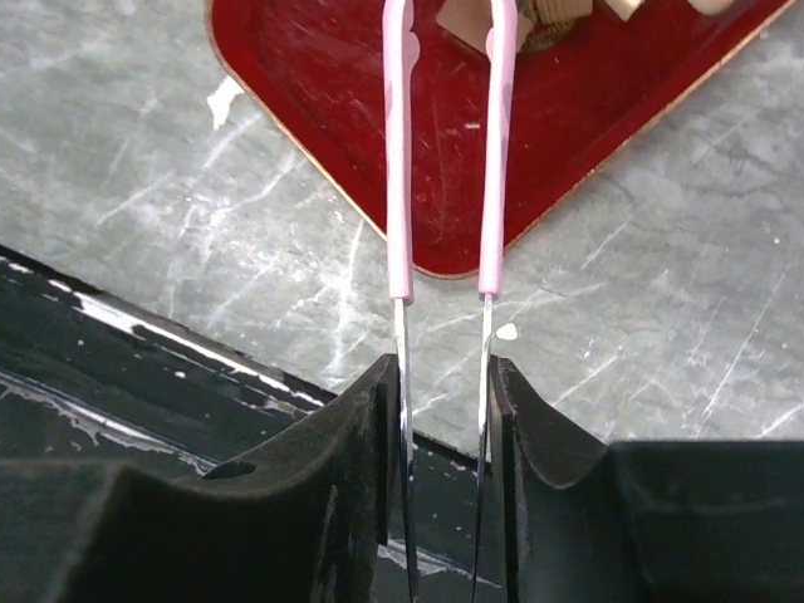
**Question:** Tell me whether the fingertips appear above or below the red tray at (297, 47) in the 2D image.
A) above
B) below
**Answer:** B

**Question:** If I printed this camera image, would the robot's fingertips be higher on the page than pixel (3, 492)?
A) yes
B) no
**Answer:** A

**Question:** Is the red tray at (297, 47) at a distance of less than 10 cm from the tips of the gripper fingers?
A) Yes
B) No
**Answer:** B

